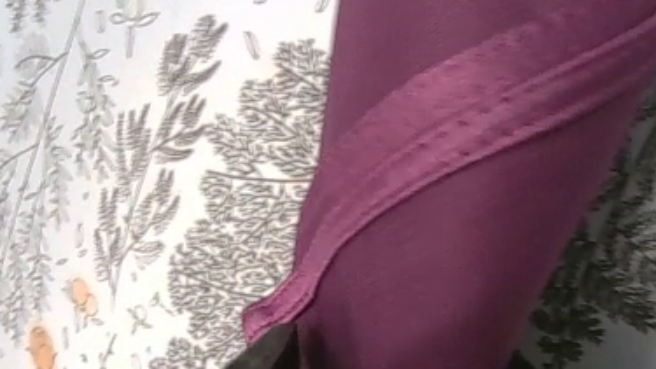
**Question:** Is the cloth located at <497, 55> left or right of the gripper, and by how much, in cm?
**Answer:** Right: 1.7 cm

